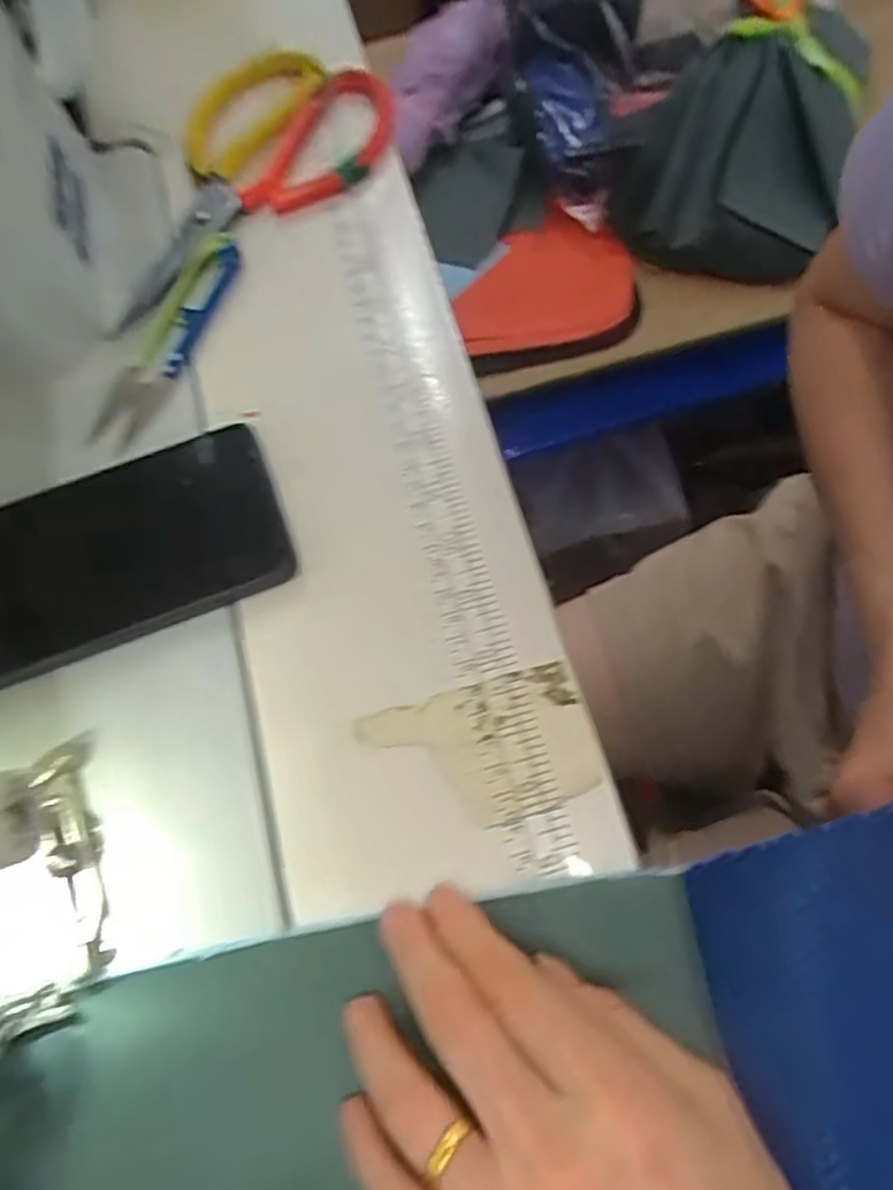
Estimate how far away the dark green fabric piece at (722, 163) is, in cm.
63.9
